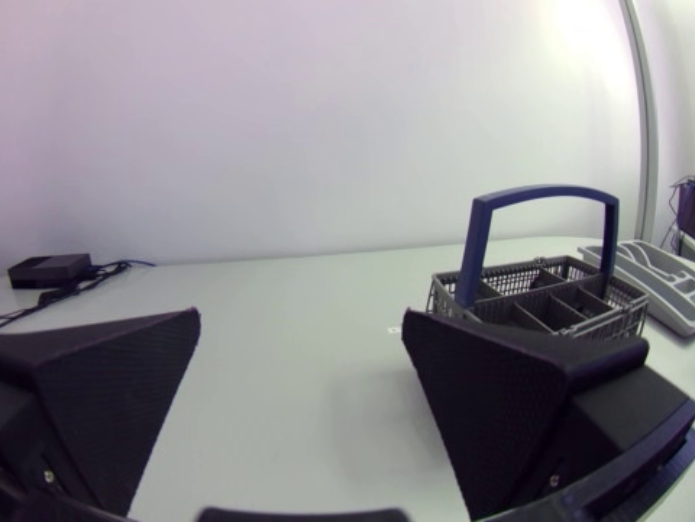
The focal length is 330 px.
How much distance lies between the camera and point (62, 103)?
0.550 meters

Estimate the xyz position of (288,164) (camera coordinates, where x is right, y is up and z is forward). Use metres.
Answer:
(-0.134, 0.224, 0.732)

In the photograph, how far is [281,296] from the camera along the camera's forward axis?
22.54 inches

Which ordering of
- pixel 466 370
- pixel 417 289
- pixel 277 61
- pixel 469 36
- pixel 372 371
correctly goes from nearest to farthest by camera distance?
pixel 466 370
pixel 372 371
pixel 417 289
pixel 277 61
pixel 469 36

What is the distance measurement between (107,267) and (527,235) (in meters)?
1.211

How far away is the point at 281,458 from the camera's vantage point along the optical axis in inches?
9.68

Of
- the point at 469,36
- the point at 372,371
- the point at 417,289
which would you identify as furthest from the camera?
the point at 469,36

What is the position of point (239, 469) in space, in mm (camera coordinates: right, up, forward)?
(-85, -181, 230)

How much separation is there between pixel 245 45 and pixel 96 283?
2.171 ft

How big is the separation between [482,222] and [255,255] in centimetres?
63.7

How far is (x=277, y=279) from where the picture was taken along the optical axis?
0.653 m

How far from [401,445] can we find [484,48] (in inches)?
36.97

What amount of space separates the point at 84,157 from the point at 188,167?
0.311 metres

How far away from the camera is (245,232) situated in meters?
0.762

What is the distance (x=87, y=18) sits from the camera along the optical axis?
482 millimetres

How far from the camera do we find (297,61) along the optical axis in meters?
0.658

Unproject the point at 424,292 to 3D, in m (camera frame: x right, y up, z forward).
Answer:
(0.139, -0.056, 0.576)

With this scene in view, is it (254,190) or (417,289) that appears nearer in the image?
(417,289)

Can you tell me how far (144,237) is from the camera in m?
0.714

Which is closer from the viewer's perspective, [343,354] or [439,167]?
[343,354]

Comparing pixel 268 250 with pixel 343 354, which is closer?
pixel 343 354

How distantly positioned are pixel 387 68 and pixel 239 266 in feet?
1.955

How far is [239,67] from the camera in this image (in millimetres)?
636
